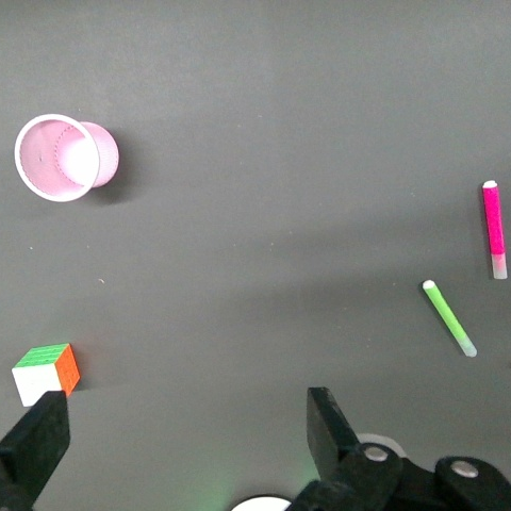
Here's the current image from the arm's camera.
Advancing 6.5 in: do the gripper fingertips pass the pink cup near (66,157)? Reply YES or NO. -> NO
To come in line with the stationary gripper, must the pink cup near (66,157) move to the left? Reply YES or NO. -> NO
Does forward motion of 30 in put the gripper's fingertips on the far side of the point level with the cube near (47,367)? Reply YES or NO. -> YES
Should the gripper move right or left so that it ends up farther from the cube near (47,367)? -> right
On screen, is the cube near (47,367) positioned down or up compared with the pink cup near (66,157)? -> down
